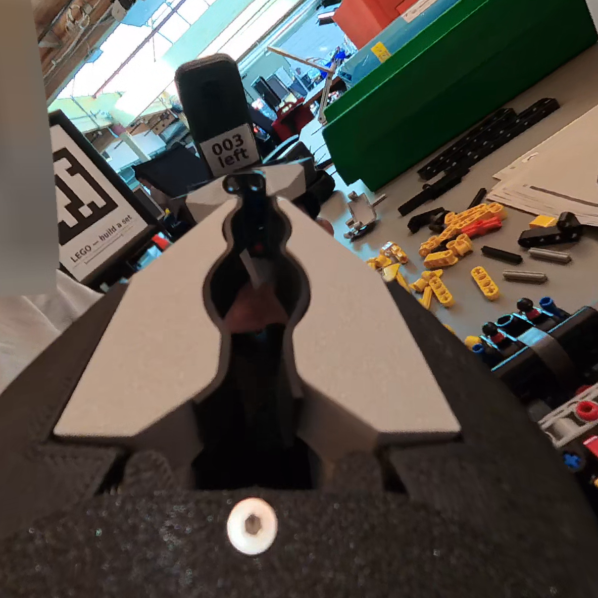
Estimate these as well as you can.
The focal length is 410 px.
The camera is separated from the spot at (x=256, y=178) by 0.141 metres.
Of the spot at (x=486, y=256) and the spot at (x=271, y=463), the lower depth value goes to the spot at (x=271, y=463).
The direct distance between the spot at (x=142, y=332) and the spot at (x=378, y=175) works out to 0.456 metres.
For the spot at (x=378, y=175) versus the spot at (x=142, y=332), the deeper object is the spot at (x=378, y=175).
